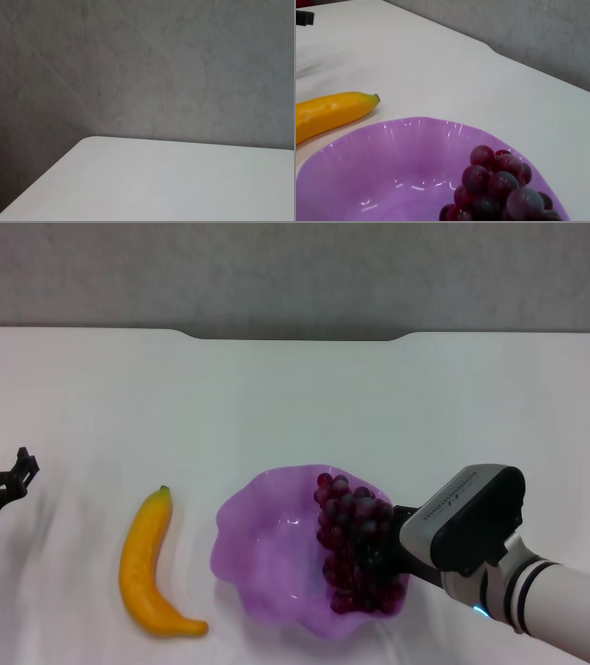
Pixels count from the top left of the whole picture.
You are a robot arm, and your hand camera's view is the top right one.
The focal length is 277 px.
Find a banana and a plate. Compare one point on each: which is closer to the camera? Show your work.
Banana: pixel (327, 113), depth ≈ 32.4 cm
Plate: pixel (387, 161), depth ≈ 28.5 cm
Depths: 28.5 < 32.4
Closer to the camera: plate
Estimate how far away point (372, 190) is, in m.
0.272
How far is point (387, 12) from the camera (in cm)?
77.3
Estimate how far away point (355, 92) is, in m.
0.362
